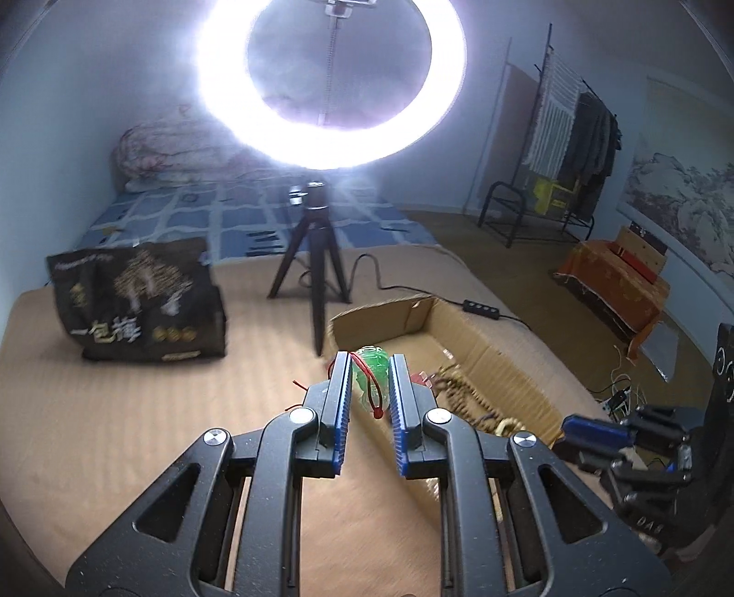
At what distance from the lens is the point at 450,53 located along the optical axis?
0.205 m

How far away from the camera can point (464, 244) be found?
1.595 meters

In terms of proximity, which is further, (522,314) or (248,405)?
(522,314)

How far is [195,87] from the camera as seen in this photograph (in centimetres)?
61.6

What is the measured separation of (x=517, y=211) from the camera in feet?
5.316

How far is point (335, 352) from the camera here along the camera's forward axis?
0.878 ft

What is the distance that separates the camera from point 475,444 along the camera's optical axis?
0.066 m

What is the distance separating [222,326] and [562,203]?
2.407m

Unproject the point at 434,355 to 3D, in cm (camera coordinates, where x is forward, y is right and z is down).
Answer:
(36.2, 8.8, 8.7)

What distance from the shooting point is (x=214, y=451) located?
60 millimetres

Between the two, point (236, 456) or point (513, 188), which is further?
point (513, 188)

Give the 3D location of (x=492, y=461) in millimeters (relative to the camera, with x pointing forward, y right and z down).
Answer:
(64, 35, 49)

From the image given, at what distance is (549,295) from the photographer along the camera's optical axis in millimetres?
1289

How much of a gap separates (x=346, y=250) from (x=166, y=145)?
2.518ft

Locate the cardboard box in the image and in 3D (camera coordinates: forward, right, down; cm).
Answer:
[483,343], at (32.2, 14.1, 6.5)

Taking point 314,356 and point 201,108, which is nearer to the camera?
point 314,356

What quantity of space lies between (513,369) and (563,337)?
38.97 inches

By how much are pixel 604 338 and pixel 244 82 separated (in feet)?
5.386

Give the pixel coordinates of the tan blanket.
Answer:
(138,413)

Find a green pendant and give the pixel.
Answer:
(373, 374)
